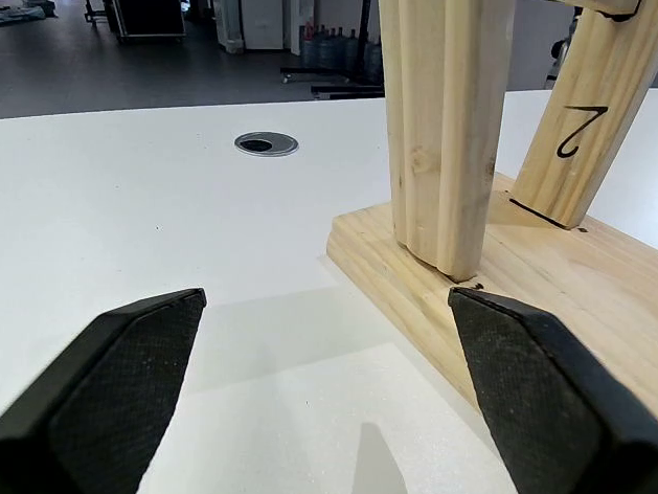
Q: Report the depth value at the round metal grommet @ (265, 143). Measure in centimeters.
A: Roughly 32 cm.
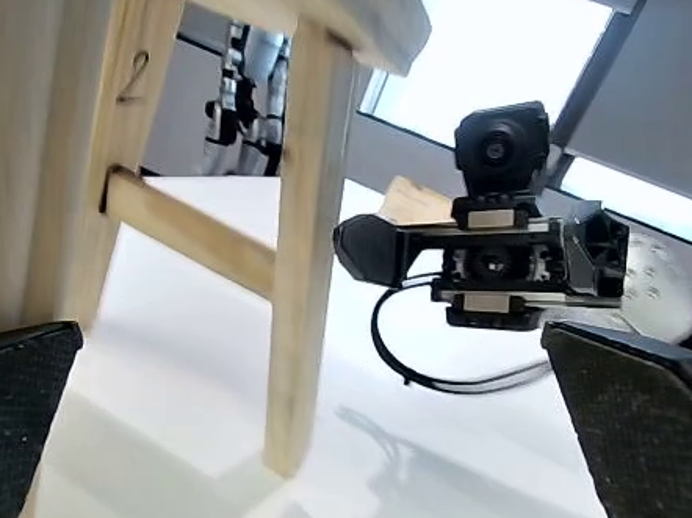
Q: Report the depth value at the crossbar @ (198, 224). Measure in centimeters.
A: Roughly 23 cm.
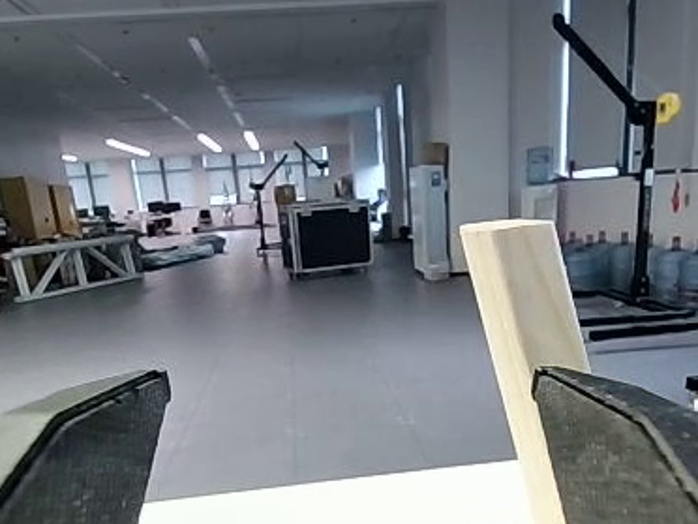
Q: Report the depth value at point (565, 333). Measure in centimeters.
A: Roughly 15 cm.
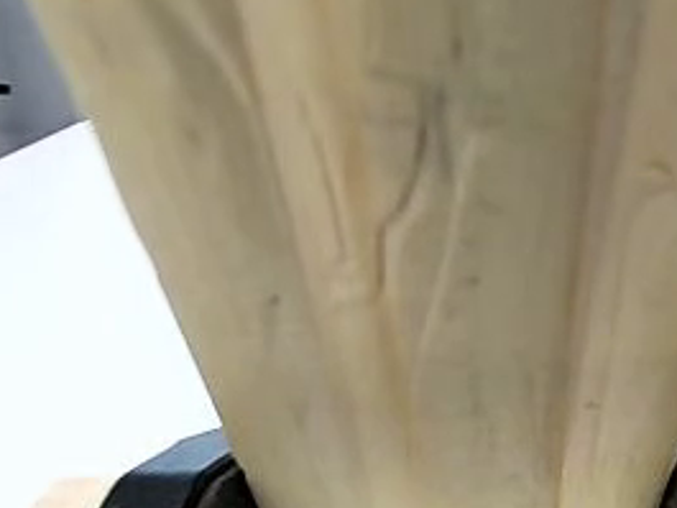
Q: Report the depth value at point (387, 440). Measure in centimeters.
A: Roughly 7 cm.
